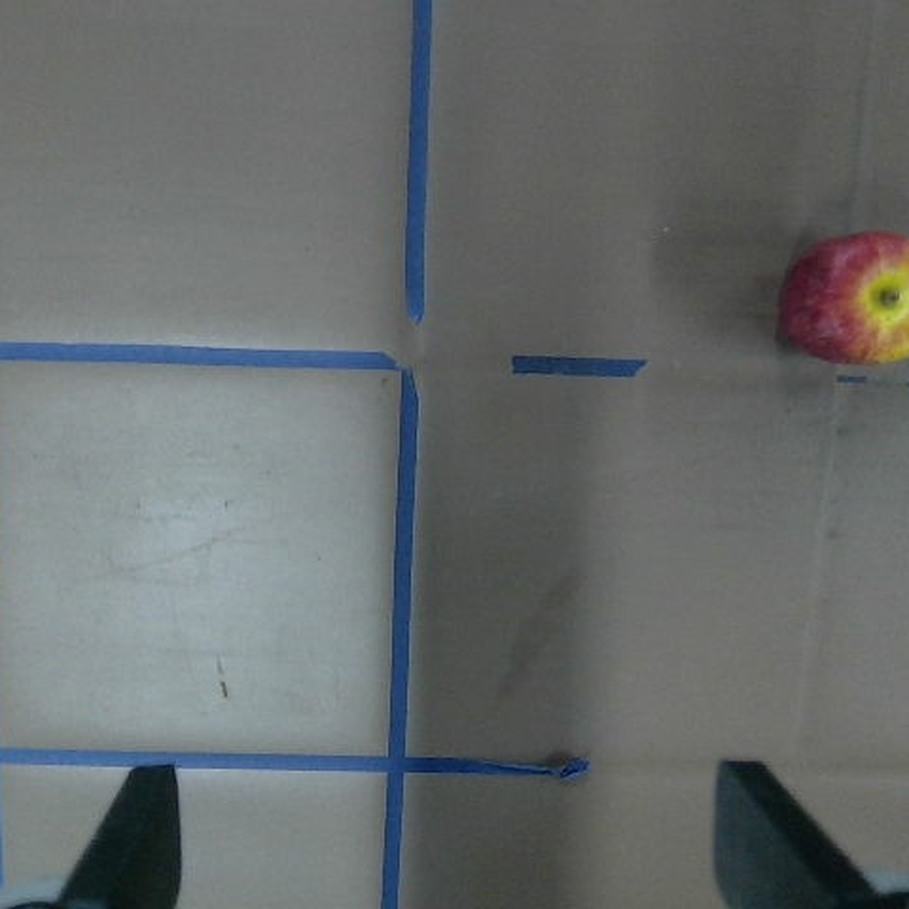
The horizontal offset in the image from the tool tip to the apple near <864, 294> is 0.22 m right.
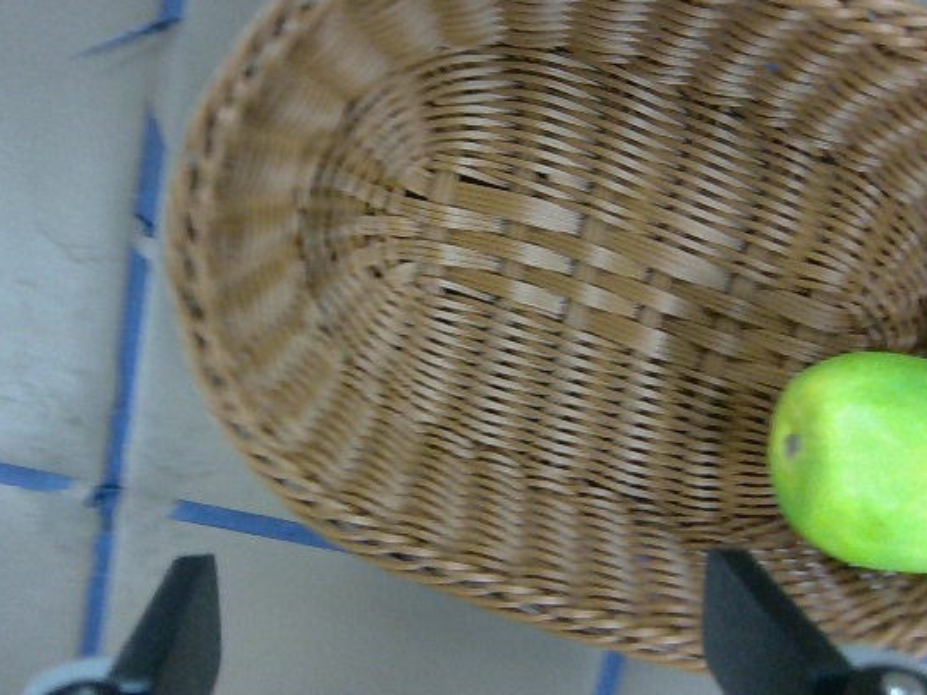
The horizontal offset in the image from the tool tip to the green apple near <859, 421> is 0.15 m right.
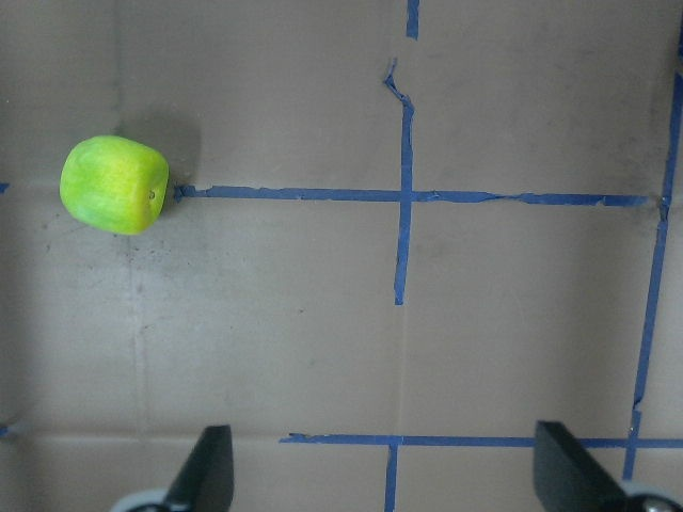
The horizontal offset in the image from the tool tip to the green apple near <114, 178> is 0.19 m left.
